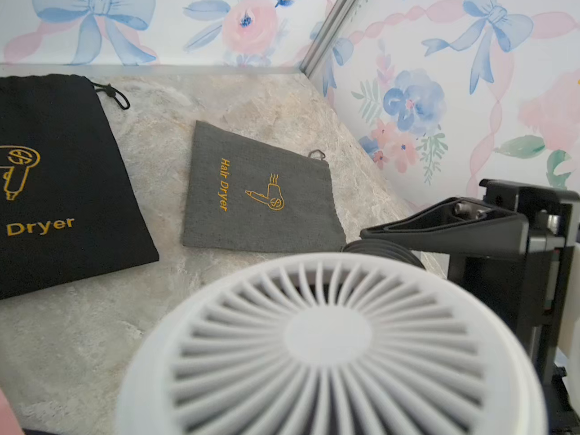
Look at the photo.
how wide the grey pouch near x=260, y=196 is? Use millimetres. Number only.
248
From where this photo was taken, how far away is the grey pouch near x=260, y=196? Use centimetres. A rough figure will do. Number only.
48
